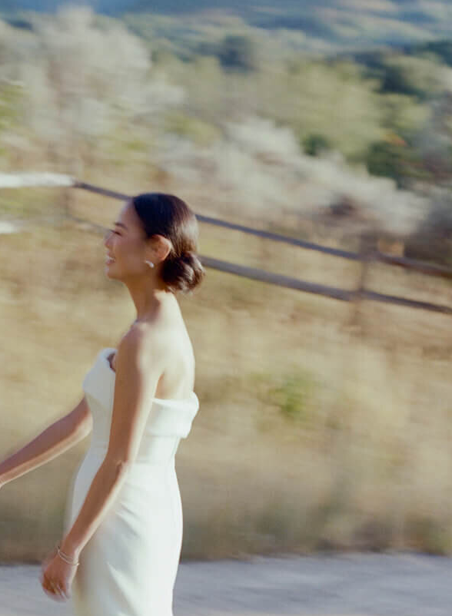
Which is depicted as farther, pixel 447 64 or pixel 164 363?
pixel 447 64

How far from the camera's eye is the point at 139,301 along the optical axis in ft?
10.5

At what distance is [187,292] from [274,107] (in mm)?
13370

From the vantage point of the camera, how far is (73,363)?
38.8 feet

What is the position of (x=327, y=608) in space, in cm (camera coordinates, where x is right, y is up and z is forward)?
(52, -154, 711)

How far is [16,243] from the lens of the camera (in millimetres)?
12965

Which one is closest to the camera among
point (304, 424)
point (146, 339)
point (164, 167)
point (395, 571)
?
point (146, 339)

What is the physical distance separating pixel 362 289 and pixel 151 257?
1056cm

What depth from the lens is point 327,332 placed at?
1342 cm

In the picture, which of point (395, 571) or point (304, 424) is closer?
point (395, 571)

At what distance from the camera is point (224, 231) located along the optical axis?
48.0 ft

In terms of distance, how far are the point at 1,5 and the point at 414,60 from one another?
16.8 ft

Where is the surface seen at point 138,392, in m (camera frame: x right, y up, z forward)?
(-0.19, -0.18, 3.06)

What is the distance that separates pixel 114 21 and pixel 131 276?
13.1 metres

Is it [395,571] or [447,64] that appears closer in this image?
[395,571]

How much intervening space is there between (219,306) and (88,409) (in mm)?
10054

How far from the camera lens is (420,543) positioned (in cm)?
899

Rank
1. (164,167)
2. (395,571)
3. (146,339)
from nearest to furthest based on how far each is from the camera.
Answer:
(146,339), (395,571), (164,167)

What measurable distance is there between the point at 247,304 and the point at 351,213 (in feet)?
7.75

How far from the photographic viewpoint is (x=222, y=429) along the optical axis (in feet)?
36.2

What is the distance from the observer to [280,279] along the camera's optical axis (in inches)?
535

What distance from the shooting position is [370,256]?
13977mm

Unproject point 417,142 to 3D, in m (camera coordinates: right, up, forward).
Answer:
(2.08, 1.80, 15.57)
